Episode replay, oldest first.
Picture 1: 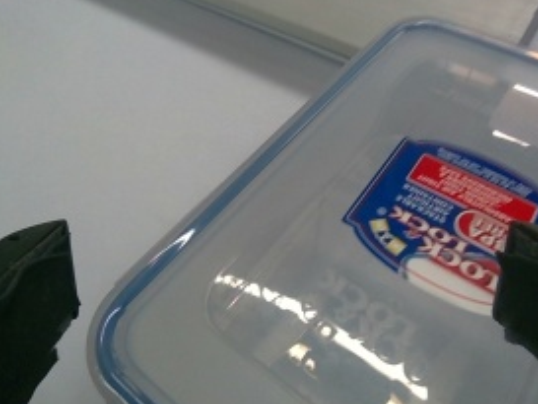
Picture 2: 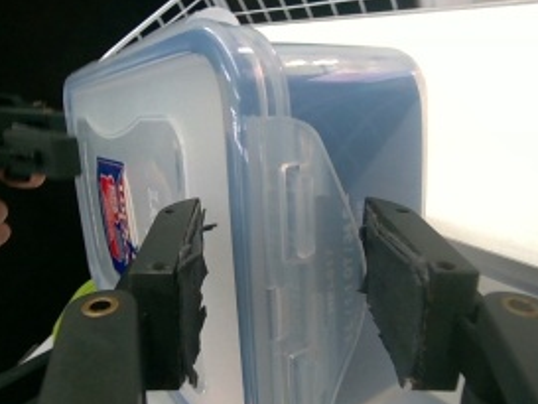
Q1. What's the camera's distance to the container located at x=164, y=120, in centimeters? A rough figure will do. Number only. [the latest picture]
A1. 16

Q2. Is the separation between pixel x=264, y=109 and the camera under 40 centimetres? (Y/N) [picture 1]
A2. Y

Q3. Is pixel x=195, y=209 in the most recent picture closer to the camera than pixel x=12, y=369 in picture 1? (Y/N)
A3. N

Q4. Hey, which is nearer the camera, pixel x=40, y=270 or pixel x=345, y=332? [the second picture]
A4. pixel x=345, y=332

